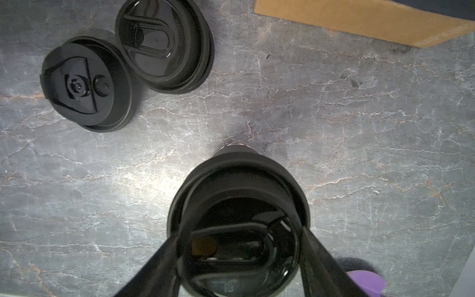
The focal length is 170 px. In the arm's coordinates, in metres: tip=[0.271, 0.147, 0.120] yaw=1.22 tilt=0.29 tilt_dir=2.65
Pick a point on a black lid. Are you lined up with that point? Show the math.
Black lid: at (239, 180)
Spot straight below the gripper: (238, 238)
Error right in the image ≈ -0.001 m
Error up in the image ≈ 0.034 m
Image right, in the arm's axes = (cos(yaw), sin(yaw)) = (cos(1.22), sin(1.22)) = (0.344, 0.939)
Image up, in the arm's axes = (-sin(yaw), cos(yaw)) = (-0.939, 0.344)
Move = error right · image right + error up · image up = -0.001 · (0.344, 0.939) + 0.034 · (-0.939, 0.344) = (-0.032, 0.011) m
Goal = tip + move = (0.271, 0.147) + (-0.032, 0.011) = (0.239, 0.158) m
Length of the move = √((-0.032)² + 0.011²) = 0.034 m
Lined up (within 0.02 m)? 0.034 ≥ 0.02, so no
